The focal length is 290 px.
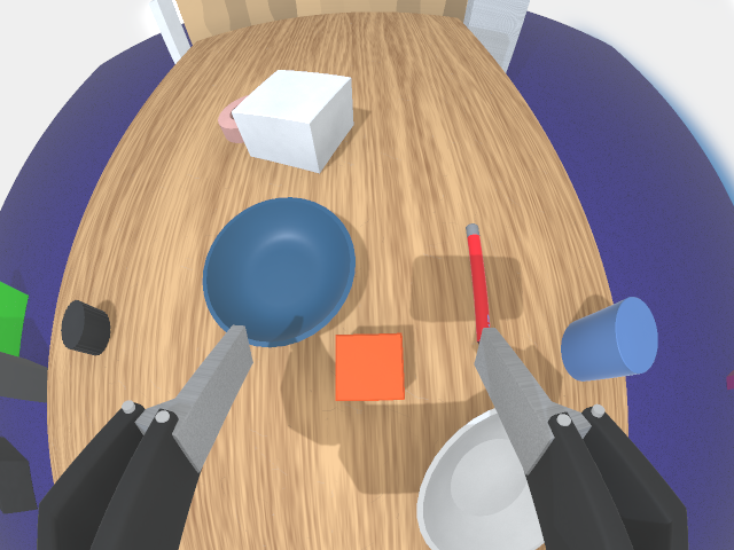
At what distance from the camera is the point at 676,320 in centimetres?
84.3

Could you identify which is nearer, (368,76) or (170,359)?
(170,359)

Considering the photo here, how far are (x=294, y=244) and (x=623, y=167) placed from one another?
6.741ft

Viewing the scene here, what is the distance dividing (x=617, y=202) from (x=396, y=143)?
63.22 inches

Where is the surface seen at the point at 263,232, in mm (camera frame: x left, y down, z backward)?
(70, -29, -184)

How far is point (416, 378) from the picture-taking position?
15.8 cm

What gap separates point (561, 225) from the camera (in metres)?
0.20

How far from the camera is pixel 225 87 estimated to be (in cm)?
27.6

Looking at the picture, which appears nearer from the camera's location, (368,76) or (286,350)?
(286,350)

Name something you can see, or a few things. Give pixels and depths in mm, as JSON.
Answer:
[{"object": "cube", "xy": [369, 367], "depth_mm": 130}, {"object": "box", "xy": [296, 118], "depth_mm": 167}, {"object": "bowl", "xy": [279, 270], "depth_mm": 179}, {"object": "cap", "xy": [85, 328], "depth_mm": 137}, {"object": "pen", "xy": [478, 280], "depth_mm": 171}, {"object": "cylinder", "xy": [611, 342], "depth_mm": 112}]

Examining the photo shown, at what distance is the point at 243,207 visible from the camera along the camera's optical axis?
203 millimetres

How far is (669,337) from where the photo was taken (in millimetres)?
815

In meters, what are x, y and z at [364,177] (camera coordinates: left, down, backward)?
(0.002, -0.075, -0.212)

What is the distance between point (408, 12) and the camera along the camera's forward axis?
0.37 metres

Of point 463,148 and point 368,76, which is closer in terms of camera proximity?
point 463,148

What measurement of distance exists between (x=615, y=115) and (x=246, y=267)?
9.126 ft

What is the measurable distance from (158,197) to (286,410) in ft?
0.72

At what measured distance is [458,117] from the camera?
0.795ft
